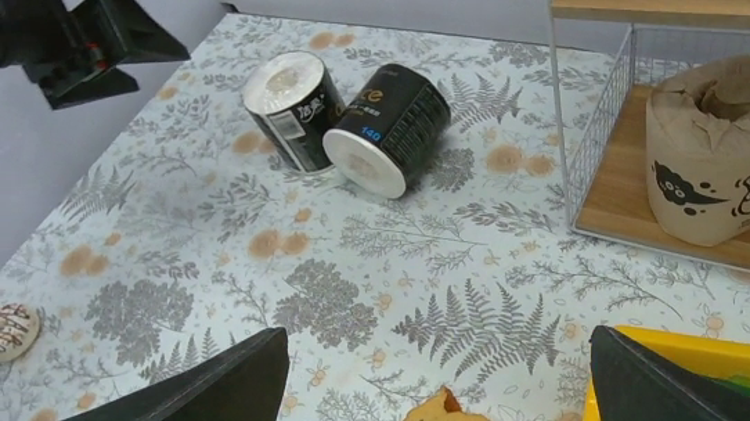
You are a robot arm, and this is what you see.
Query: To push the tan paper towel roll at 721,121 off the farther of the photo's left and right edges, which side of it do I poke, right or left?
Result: right
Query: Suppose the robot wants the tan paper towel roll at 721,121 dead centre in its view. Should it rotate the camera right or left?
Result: right
